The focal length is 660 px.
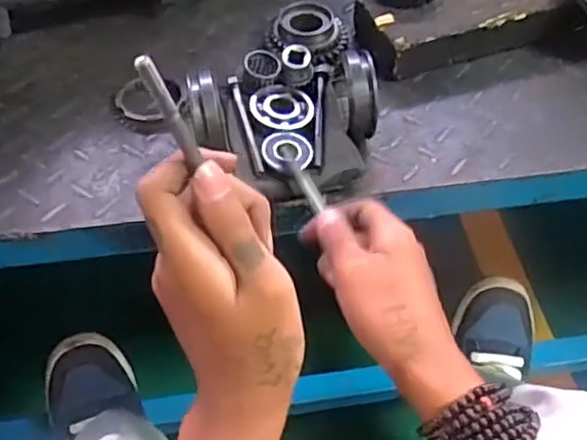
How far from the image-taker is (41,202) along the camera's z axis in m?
0.513

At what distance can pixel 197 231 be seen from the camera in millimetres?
322

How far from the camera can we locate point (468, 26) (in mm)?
585

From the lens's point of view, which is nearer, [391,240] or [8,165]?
[391,240]

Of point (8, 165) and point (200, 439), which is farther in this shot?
point (8, 165)

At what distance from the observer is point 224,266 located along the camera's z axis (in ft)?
1.049

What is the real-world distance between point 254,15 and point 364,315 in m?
0.393

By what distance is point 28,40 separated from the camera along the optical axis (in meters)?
0.633

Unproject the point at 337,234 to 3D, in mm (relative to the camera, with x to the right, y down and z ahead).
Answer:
(29, 10, 442)

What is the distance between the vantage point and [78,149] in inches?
21.42

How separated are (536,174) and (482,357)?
0.353 metres

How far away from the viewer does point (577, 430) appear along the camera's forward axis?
0.424 m

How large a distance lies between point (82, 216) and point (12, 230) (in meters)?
0.051

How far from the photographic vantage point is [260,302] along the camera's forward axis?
1.057ft

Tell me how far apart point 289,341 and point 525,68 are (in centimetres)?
40.1

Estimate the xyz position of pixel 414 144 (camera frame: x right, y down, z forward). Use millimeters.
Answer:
(102, -63, 551)

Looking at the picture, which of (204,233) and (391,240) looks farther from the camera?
(391,240)

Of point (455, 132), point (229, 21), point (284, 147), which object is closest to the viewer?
point (284, 147)

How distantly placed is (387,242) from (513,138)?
197 mm

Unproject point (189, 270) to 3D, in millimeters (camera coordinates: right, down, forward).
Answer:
(-50, 24, 317)

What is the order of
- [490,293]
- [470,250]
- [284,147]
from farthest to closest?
[470,250] → [490,293] → [284,147]

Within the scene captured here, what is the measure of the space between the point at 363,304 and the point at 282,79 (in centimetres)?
23.7

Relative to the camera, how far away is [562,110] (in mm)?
572
